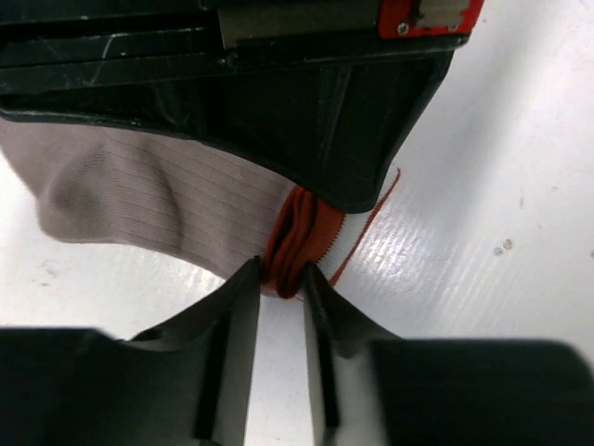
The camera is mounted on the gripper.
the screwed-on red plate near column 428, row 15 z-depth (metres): 0.065
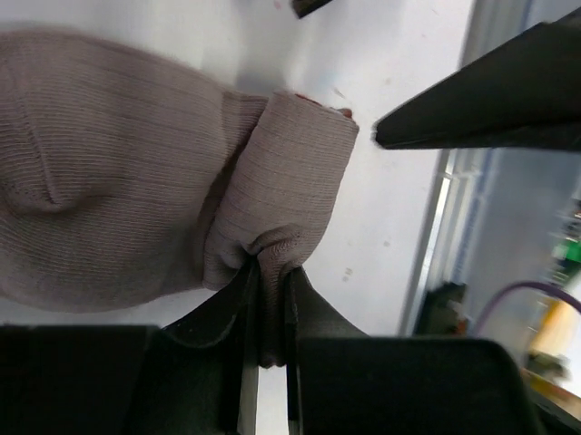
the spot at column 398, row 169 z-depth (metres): 0.224
